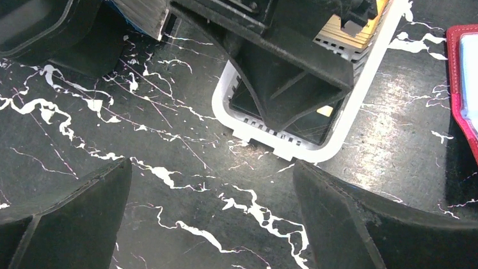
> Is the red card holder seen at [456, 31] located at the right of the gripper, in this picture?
Yes.
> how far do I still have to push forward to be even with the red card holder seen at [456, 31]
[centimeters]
Along the tool axis, the red card holder seen at [456, 31] sits beyond the tool tip by 13.1 centimeters.
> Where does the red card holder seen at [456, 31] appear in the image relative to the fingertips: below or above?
The red card holder seen at [456, 31] appears above the fingertips in the image.
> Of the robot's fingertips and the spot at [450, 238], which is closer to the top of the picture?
The robot's fingertips are nearer the top of the picture than the spot at [450, 238].
